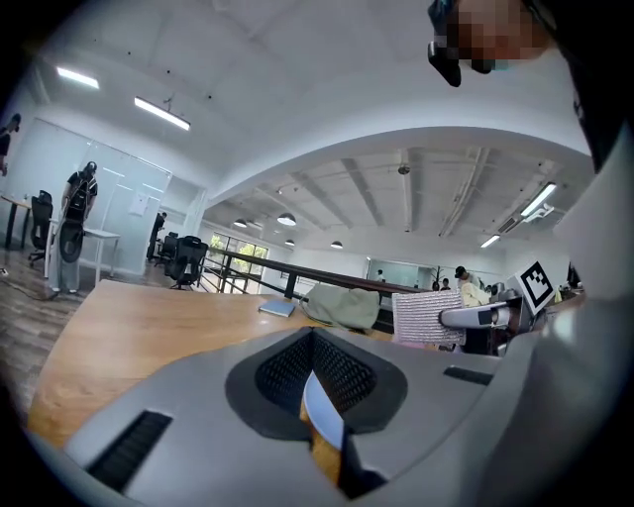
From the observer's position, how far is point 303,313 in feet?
2.38

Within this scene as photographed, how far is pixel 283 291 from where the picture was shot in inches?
46.26

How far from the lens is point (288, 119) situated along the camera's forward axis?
185.3 centimetres

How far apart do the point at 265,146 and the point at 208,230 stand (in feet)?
13.41

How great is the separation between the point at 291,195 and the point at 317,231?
190.6 centimetres

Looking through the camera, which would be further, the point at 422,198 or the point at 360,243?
the point at 360,243

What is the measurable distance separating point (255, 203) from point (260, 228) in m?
1.00

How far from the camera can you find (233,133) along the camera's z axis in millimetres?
2370

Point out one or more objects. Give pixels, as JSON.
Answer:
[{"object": "scrubber", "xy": [427, 317]}]

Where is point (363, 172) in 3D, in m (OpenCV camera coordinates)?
(1.161, -1.958, 3.241)

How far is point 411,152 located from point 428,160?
382 mm

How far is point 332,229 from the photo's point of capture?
5.98 meters

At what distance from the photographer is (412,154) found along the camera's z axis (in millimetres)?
2221

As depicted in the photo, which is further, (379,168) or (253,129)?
(379,168)

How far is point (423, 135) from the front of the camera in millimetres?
790

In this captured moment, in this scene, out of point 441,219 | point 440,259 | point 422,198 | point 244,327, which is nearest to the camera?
point 244,327

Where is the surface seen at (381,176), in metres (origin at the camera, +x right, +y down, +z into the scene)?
(1.610, -1.858, 3.173)

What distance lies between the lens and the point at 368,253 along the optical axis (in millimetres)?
5417
